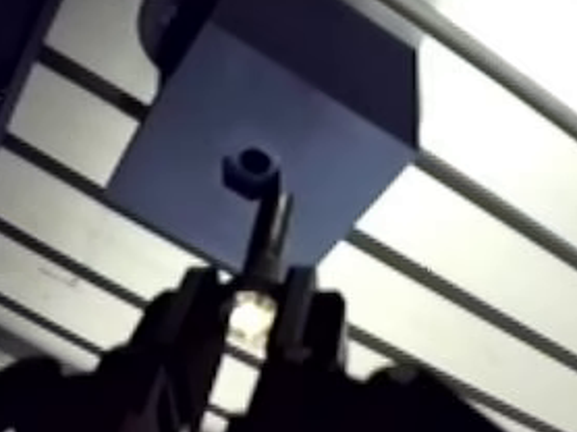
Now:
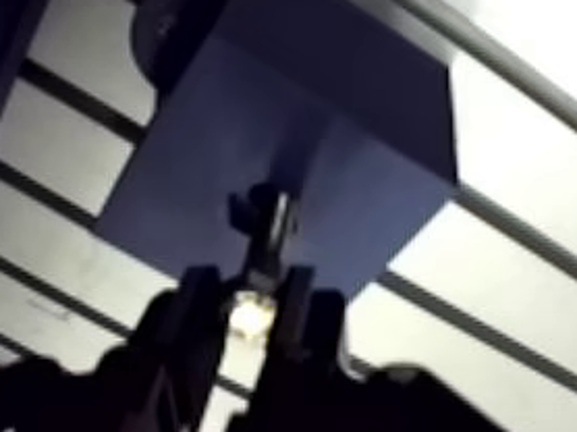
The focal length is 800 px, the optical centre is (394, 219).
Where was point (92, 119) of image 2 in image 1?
[101, 98]
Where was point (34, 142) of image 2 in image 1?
[48, 119]
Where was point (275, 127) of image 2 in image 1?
[263, 100]
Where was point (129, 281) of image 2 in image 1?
[134, 247]
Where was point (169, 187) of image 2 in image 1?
[172, 153]
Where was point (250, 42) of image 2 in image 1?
[242, 28]
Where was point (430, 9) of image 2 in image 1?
[401, 0]
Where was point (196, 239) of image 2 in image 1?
[194, 202]
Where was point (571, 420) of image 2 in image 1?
[539, 380]
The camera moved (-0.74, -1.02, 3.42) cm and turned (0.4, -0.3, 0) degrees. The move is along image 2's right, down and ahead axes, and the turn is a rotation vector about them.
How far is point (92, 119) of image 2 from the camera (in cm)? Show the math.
Match in image 1: (101, 98)
Lens distortion: too large to triangulate
Depth by eye: about 27.5 cm
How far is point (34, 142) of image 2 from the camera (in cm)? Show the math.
Match in image 1: (48, 119)
Lens distortion: too large to triangulate
Depth by eye: about 28.0 cm
